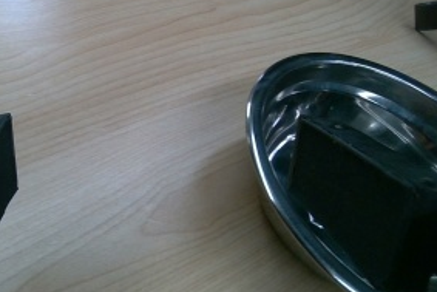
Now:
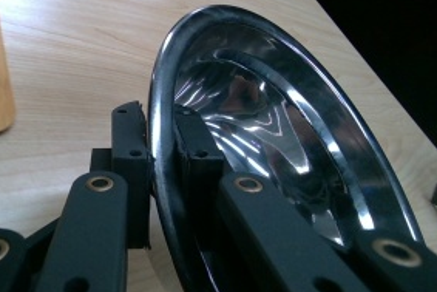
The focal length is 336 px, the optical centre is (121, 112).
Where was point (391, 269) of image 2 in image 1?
on the gripper
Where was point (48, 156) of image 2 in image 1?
out of view
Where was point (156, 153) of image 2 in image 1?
moved
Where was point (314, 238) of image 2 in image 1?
on the gripper
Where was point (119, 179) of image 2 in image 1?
on the gripper
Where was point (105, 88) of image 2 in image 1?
out of view
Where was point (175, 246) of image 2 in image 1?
on the gripper
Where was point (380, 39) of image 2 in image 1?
out of view
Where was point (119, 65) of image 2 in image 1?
out of view
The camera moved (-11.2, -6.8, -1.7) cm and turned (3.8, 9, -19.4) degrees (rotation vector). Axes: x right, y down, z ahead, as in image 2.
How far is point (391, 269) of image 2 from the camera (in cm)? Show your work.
Same point in image 1: it moves with the camera, so can't triangulate
Depth: about 5.3 cm
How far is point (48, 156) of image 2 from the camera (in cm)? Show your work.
Same point in image 1: out of view, so can't triangulate
Depth: about 17.0 cm
